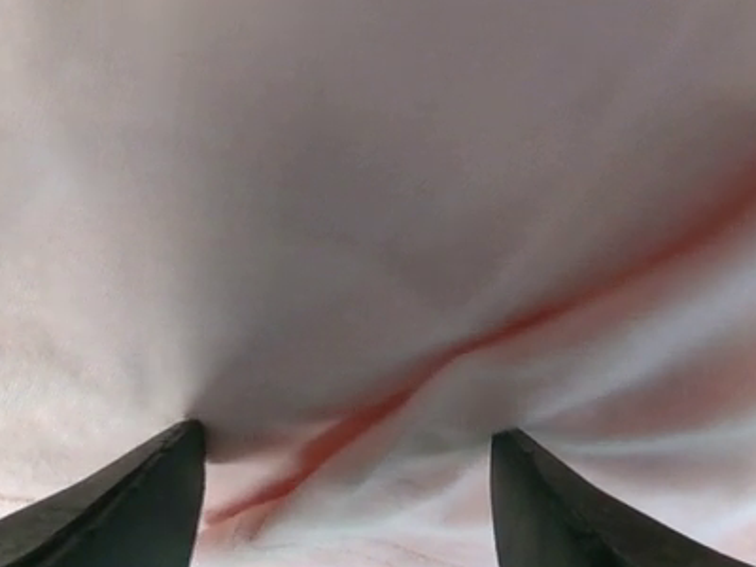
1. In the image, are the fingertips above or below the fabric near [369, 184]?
below
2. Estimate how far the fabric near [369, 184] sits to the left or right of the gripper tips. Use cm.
0.5 cm to the right
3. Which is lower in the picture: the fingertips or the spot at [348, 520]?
the spot at [348, 520]
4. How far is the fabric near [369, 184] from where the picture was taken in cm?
10.6 cm
